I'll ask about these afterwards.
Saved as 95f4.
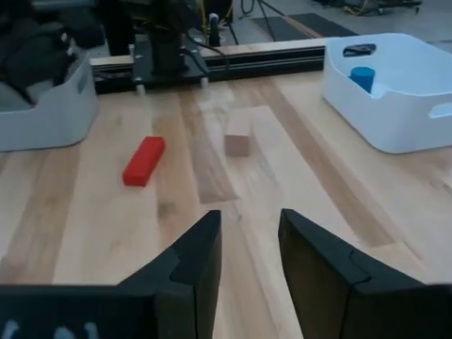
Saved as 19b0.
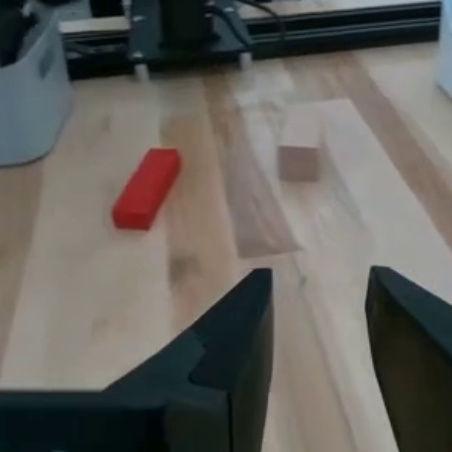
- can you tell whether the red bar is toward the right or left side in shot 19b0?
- left
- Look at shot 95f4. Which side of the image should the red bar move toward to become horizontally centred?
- right
